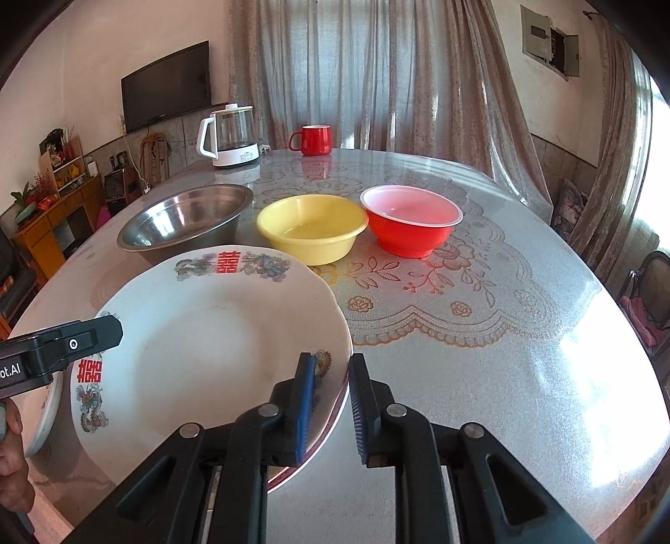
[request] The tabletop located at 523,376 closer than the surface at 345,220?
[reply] Yes
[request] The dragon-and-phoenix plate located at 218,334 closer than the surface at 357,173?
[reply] Yes
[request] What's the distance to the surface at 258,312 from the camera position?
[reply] It's 0.184 m away.
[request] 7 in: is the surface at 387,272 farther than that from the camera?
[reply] Yes
